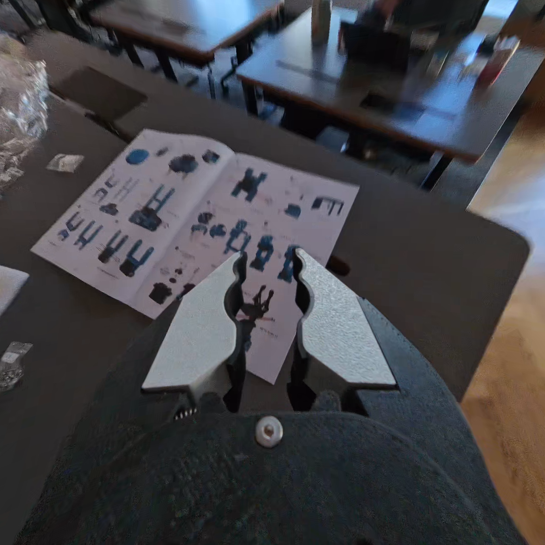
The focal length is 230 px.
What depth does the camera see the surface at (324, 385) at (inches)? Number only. 2.7
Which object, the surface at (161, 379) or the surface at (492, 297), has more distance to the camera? surface at (492, 297)
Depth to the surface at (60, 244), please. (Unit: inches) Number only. 13.6
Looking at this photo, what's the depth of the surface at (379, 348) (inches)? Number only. 2.9
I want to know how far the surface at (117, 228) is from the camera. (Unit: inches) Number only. 13.1
